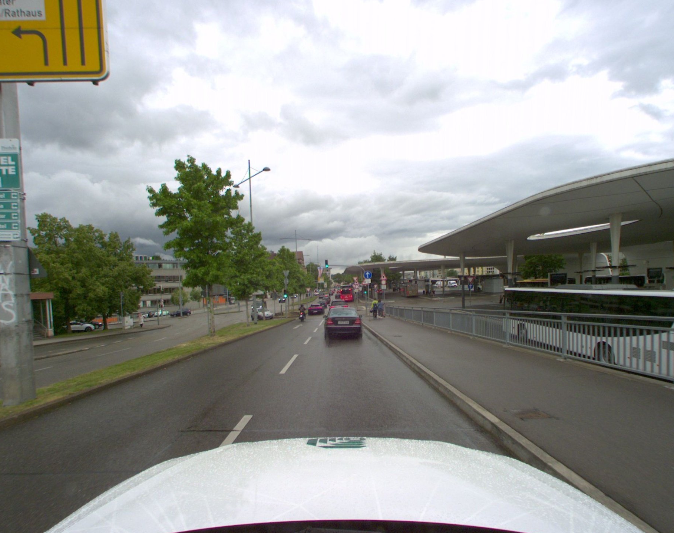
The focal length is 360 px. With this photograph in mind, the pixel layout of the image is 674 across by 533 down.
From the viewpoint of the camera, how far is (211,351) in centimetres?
1161

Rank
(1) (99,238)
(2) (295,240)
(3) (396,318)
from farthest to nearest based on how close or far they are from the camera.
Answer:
(2) (295,240) > (1) (99,238) > (3) (396,318)

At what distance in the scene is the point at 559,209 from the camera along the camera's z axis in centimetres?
1906

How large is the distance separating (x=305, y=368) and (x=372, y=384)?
2.19 meters

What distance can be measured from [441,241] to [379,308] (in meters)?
10.2

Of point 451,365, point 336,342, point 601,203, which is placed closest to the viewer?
point 451,365

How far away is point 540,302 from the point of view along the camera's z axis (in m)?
21.8

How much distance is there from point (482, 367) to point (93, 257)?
38961 millimetres

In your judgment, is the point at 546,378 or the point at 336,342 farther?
the point at 336,342

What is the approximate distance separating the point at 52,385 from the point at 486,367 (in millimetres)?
8765

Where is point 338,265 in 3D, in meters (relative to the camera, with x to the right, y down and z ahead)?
(0.15, 0.00, 38.49)

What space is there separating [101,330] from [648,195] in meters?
44.4

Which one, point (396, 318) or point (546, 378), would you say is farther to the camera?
point (396, 318)

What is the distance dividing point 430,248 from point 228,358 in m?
34.4

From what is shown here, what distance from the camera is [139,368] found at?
324 inches

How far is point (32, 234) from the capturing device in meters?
33.6

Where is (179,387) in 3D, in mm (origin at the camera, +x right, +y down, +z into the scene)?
(-2939, 2233, 6488)

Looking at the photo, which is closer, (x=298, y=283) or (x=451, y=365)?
(x=451, y=365)

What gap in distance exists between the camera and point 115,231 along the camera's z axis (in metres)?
42.3

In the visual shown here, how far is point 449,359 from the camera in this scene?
8.33 metres

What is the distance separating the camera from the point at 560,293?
17333 millimetres

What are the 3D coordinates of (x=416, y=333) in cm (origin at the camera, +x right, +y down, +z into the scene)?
(336, 284, 1514)

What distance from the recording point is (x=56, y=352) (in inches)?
745
